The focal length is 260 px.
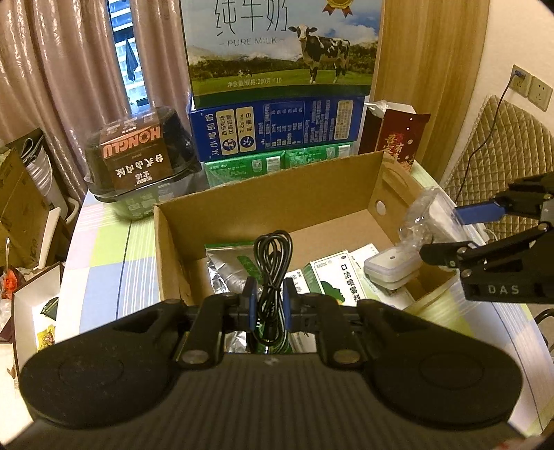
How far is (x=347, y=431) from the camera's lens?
3.5cm

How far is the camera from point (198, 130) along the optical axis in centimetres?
35.6

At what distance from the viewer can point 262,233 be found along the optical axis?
0.40 m

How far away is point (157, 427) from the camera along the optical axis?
0.04 m

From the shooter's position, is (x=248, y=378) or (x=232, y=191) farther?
(x=232, y=191)

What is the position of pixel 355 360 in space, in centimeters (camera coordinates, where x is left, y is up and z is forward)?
(-2.1, -3.6, 5.6)

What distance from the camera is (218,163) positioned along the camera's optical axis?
0.41 meters

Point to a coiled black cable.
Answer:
[274, 263]

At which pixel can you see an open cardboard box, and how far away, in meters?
(277, 194), 0.348 meters

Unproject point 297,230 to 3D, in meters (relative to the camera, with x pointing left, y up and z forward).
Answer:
(-0.043, -0.017, 0.424)

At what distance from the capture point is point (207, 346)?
64 mm

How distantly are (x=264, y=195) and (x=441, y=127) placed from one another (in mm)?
813

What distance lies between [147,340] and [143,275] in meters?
0.36

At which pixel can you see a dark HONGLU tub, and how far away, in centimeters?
(139,156), 35.5 centimeters

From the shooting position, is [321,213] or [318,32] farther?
[321,213]

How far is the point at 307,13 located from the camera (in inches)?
9.95

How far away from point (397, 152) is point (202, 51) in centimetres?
38.5

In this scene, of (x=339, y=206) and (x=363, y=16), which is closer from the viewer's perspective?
(x=363, y=16)

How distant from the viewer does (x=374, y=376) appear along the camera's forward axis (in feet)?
0.16

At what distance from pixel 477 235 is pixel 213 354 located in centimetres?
56.2
